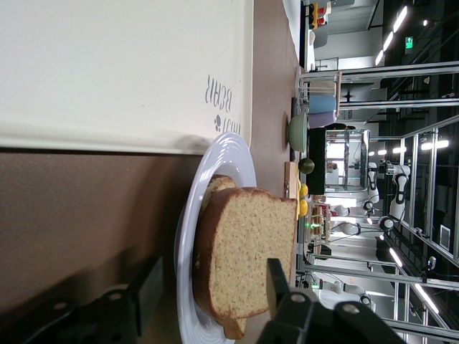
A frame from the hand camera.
gripper-frame offset to the bread seen at 246,225 in centimeters? No need to be exact. -> 2 to the right; 1 up; 7 forward
How far must you still advance to be level with the plate seen at 226,157 in centimeters? No need to be exact. -> 11
Please state the horizontal and vertical adjustment that aligns the gripper's axis with the plate seen at 226,157. Answer in centimeters. No need to be exact. -> 1 to the right; 7 up
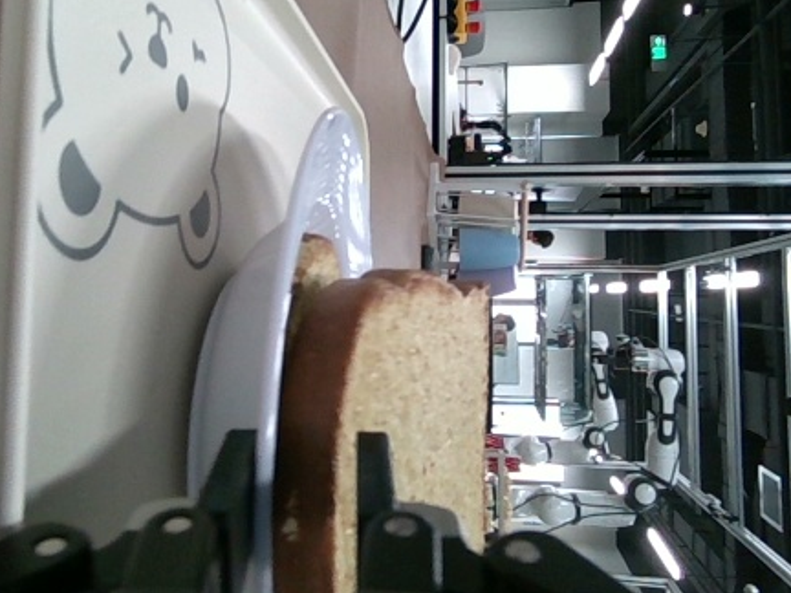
gripper-frame offset to the bread seen at 389,352 in centimeters? No need to be exact. -> 2 to the right; 3 up; 3 forward
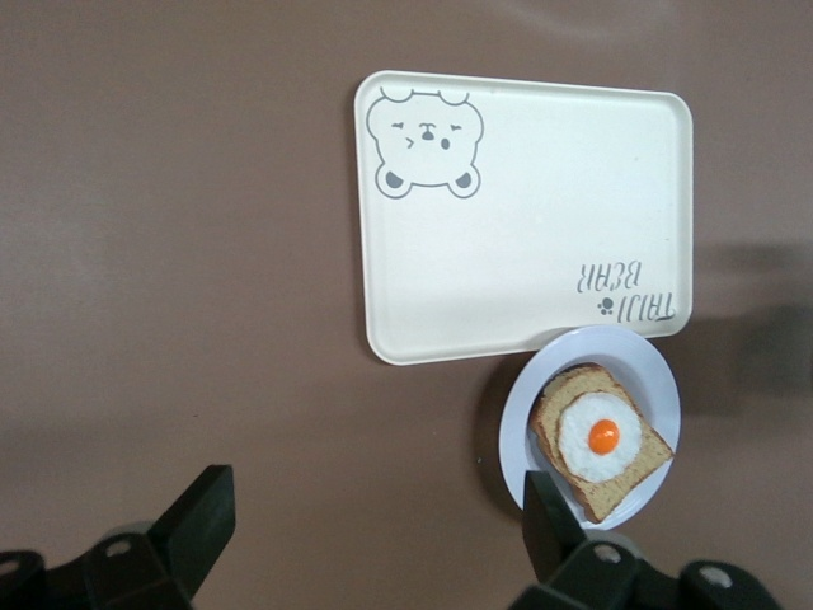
gripper-frame offset to the cream bear tray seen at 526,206 in centimeters? No need to be exact. -> 13 to the right; 14 up; 35 forward
